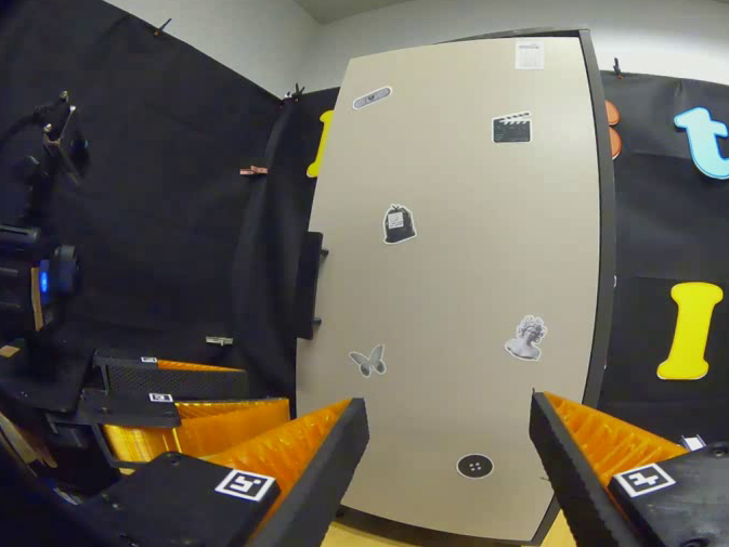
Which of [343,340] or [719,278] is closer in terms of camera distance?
[343,340]

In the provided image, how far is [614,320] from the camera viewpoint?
25.91 inches

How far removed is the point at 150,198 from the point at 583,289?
1225mm

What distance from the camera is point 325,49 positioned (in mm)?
1454

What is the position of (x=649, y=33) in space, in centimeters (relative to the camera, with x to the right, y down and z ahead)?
(100.3, -102.8, 64.7)

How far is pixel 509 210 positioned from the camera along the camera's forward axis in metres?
0.321

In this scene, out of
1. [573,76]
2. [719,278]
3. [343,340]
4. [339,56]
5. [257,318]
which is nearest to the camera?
[573,76]

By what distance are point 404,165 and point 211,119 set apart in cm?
104.6

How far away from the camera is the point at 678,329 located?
562 mm

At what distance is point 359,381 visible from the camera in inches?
16.25

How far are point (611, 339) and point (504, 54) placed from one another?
0.731 m

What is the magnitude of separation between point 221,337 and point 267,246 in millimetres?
437

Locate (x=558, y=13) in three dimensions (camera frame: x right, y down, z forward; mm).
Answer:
(715, -1206, 858)

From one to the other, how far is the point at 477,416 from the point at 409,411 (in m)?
0.080

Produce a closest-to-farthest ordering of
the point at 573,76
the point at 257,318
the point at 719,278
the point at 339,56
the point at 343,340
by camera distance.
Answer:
1. the point at 573,76
2. the point at 343,340
3. the point at 719,278
4. the point at 257,318
5. the point at 339,56

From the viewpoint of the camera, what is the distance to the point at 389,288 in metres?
0.402

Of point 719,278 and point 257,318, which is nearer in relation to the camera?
point 719,278

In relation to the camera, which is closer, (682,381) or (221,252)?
(682,381)

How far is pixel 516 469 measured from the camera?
0.952 feet

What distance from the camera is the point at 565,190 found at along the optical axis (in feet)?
0.930

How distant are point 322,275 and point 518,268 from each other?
25.8 centimetres

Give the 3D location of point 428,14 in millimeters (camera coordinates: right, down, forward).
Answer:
(217, -1372, 1183)

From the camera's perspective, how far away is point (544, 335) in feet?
0.945
